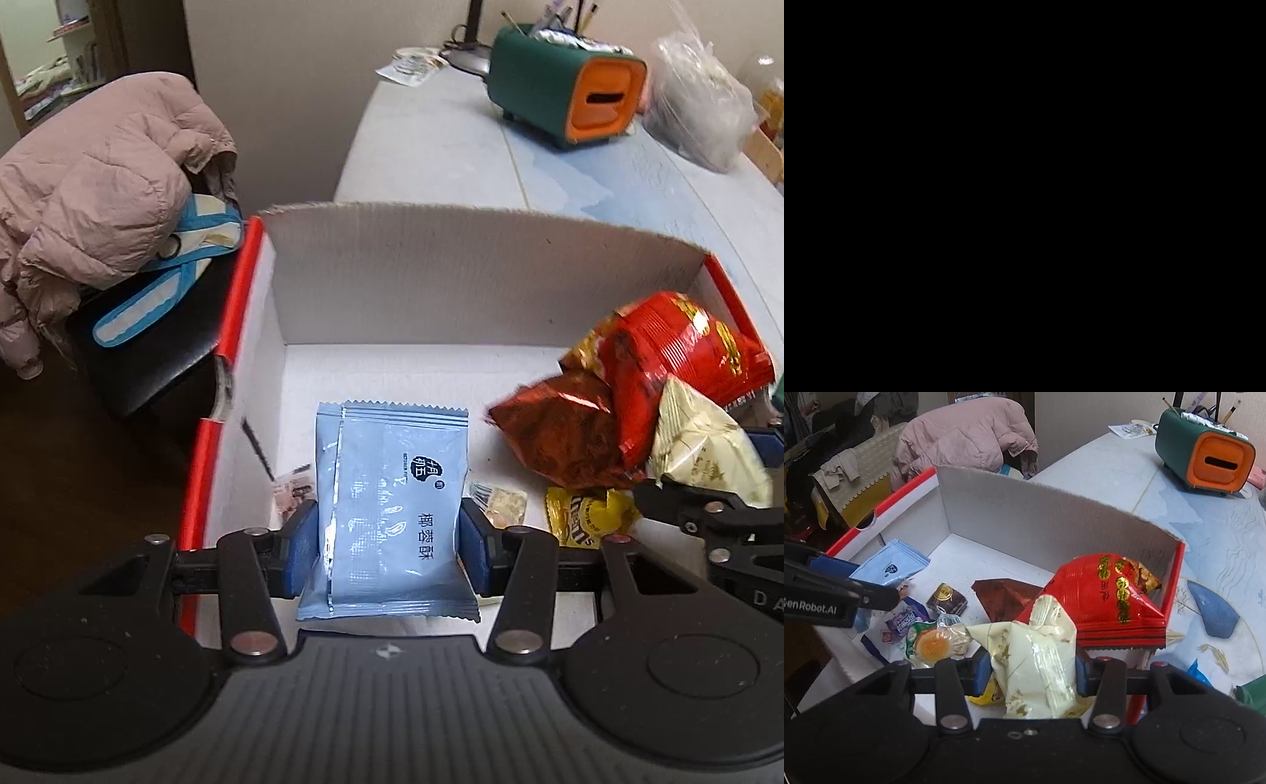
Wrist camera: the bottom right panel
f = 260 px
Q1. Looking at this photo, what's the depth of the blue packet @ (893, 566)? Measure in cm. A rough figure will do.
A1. 19

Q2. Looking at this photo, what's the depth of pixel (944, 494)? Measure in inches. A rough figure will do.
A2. 12

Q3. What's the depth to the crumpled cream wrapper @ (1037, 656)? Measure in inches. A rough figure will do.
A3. 5

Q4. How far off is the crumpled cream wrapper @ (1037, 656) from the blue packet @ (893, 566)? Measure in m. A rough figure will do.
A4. 0.14

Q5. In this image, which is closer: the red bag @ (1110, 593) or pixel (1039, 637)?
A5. pixel (1039, 637)

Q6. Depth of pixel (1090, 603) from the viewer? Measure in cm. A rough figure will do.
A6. 16

